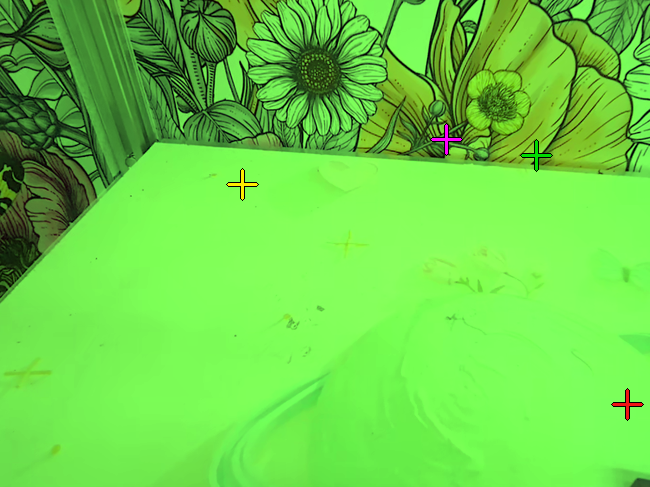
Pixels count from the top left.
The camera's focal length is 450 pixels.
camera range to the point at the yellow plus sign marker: 39.8 cm.
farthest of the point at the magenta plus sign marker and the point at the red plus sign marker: The point at the magenta plus sign marker.
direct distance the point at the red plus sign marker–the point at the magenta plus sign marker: 28.0 cm.
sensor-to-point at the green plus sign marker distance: 41.7 cm.
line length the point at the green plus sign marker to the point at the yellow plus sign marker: 27.1 cm.
